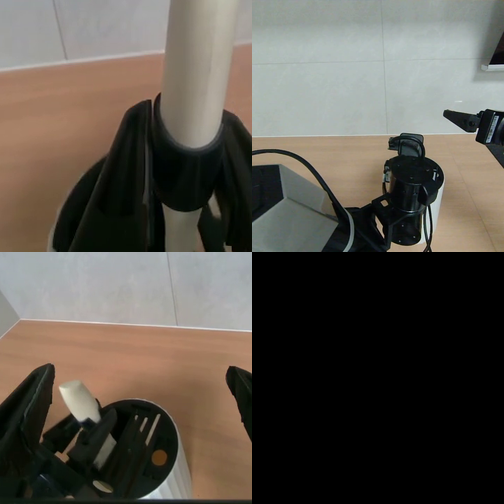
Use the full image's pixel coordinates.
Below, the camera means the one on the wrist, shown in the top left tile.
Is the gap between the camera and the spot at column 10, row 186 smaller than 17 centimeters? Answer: No
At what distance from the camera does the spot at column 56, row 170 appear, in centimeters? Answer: It's about 43.6 centimeters away.
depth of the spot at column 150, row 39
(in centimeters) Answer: It's about 64.7 centimeters away.
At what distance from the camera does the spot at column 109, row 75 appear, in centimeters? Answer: Approximately 58.9 centimeters.
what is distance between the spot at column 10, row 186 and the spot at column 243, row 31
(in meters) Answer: About 0.531 meters apart.
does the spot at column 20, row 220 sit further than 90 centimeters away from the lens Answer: No
